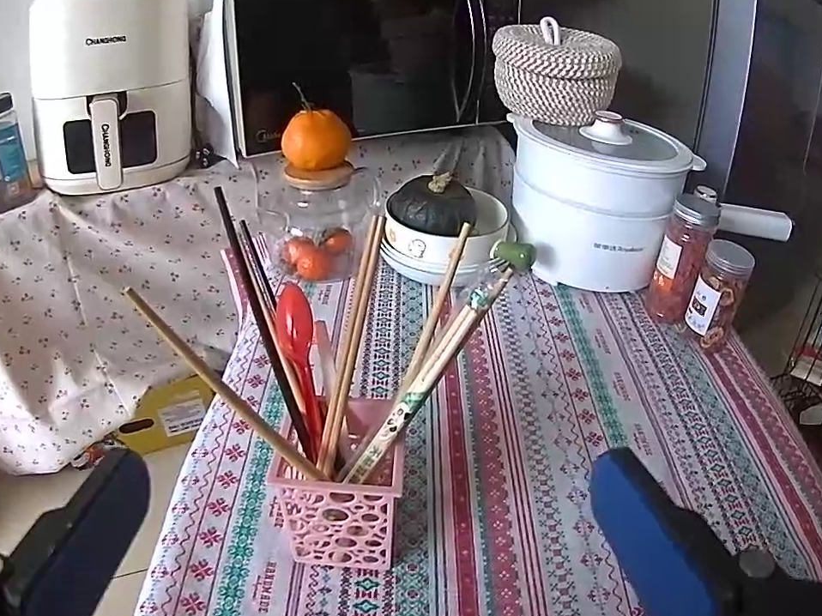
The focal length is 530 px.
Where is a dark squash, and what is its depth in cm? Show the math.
Position in the image: (432, 203)
Endpoints: (387, 204), (475, 204)
Apparent span = 475 - 387 = 88 px
Real span ≈ 10.5 cm
Depth = focal length × real span / apparent span = 530 × 10.5 / 88 = 63.2 cm
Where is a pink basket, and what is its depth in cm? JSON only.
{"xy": [336, 524], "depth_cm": 30.7}
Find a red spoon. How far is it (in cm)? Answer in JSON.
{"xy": [293, 316], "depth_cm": 30.9}
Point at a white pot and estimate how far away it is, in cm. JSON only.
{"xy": [594, 196], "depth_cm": 53.3}
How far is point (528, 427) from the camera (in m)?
0.44
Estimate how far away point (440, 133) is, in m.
0.82
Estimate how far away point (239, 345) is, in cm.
54.4
